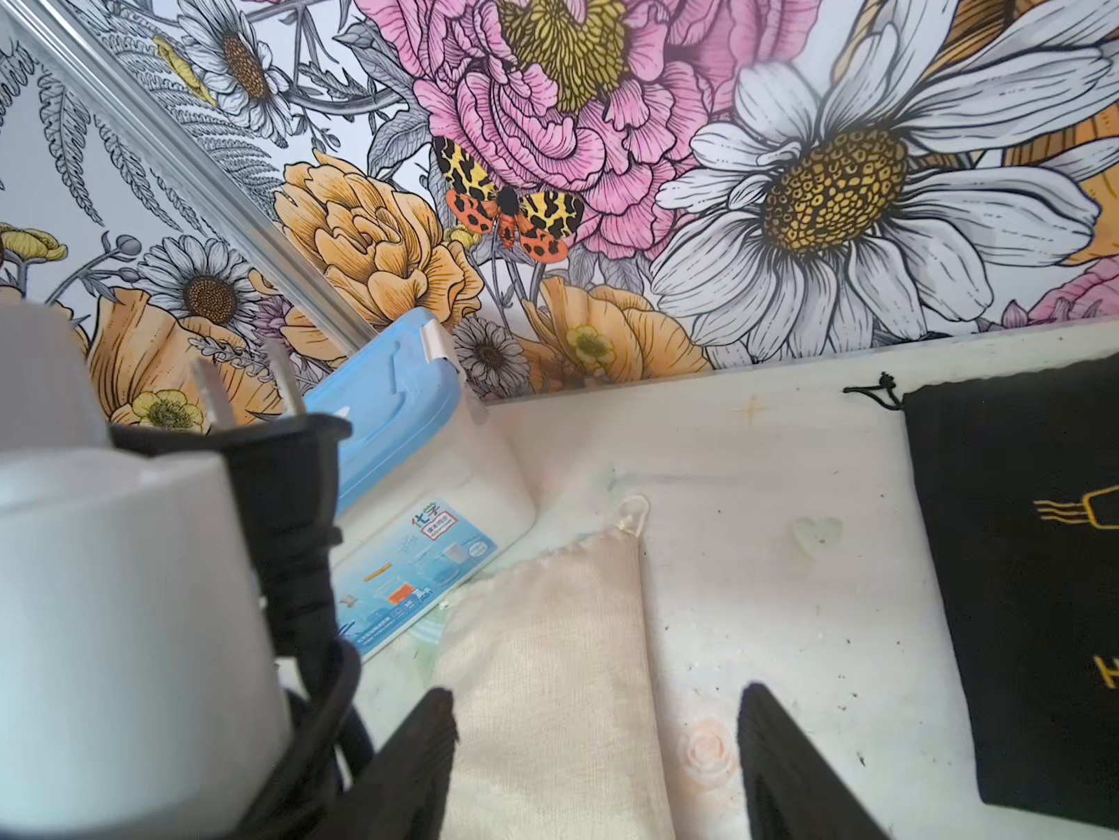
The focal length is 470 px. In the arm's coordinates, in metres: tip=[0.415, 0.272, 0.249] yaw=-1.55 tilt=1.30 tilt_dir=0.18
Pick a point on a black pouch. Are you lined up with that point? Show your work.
Black pouch: at (1094, 474)
Going straight down, the gripper lands: below the picture
Error right in the picture ≈ 0.199 m
Error up in the picture ≈ 0.148 m
Picture right, in the arm's axes = (cos(yaw), sin(yaw)) = (cos(-1.55), sin(-1.55)) = (0.021, -1.000)
Picture up, in the arm's axes = (-sin(yaw), cos(yaw)) = (1.000, 0.021)
Move = error right × picture right + error up × picture up = 0.199 × (0.021, -1.000) + 0.148 × (1.000, 0.021) = (0.152, -0.196) m
Target = tip + move = (0.415, 0.272) + (0.152, -0.196) = (0.567, 0.076) m
Length of the move = √(0.152² + (-0.196)²) = 0.248 m
Lined up (within 0.02 m)? 0.248 ≥ 0.02, so no
